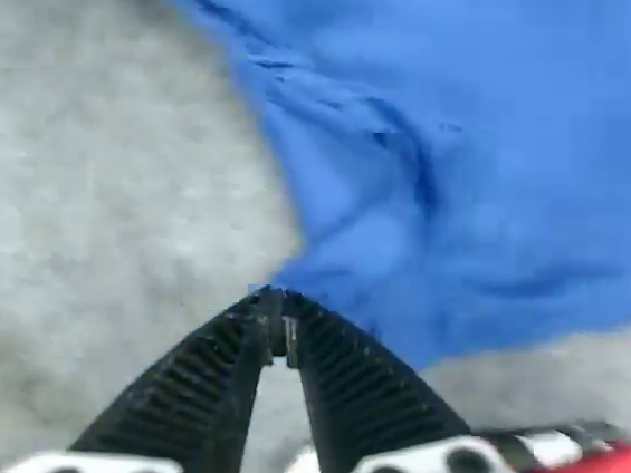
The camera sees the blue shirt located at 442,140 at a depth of 0.185 m.
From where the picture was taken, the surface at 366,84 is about 0.177 m away.
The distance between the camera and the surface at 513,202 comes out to 0.197 m.
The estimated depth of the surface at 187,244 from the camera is 0.209 m.
